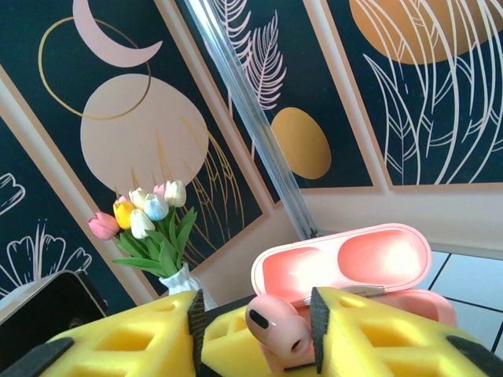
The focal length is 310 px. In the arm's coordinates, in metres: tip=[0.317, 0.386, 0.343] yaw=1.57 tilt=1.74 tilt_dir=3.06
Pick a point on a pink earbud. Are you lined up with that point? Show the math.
Pink earbud: at (275, 323)
Spot straight below the gripper: (267, 323)
Offset right in the image ~ 0.002 m
Offset up in the image ~ -0.001 m
Image right, in the arm's axes = (cos(yaw), sin(yaw)) = (cos(1.57), sin(1.57)) = (0.001, 1.000)
Image up, in the arm's axes = (-sin(yaw), cos(yaw)) = (-1.000, 0.001)
Move = offset right * image right + offset up * image up = 0.002 * (0.001, 1.000) + (-0.001) * (-1.000, 0.001) = (0.001, 0.002) m
Target = tip + move = (0.317, 0.386) + (0.001, 0.002) = (0.318, 0.388) m
Distance to move = sqrt(0.001**2 + 0.002**2) = 0.002 m
Lined up (within 0.02 m)? 0.002 < 0.02, so yes
